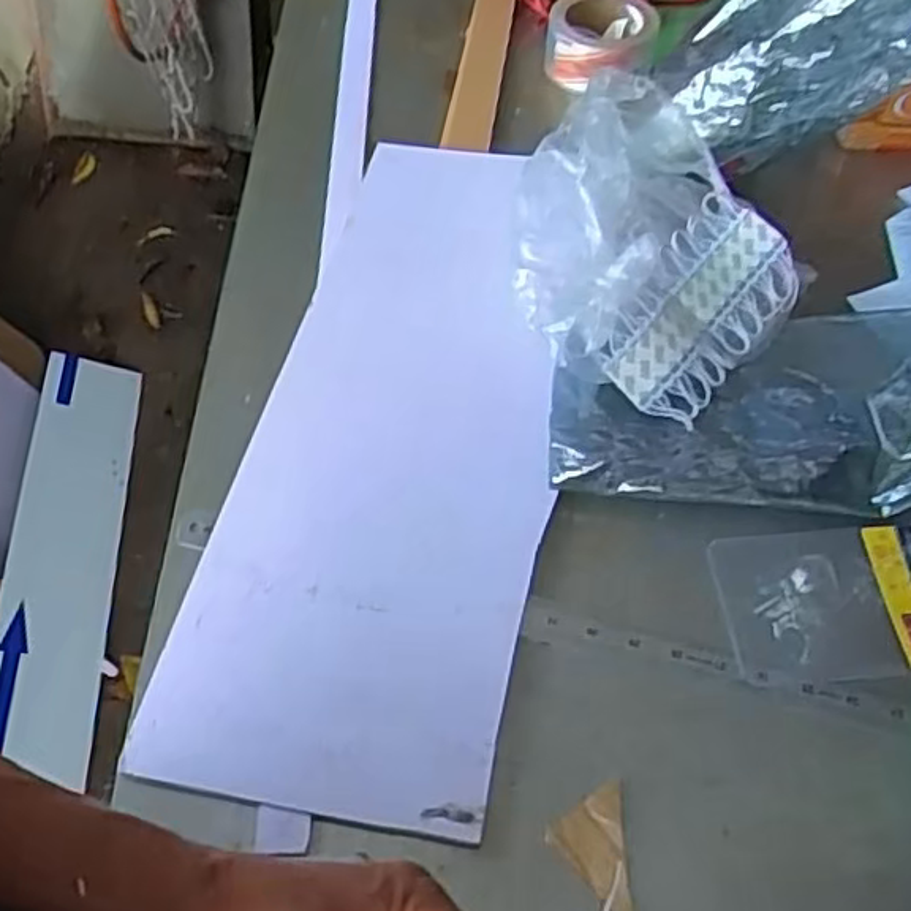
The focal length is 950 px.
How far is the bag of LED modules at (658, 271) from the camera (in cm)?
70.5
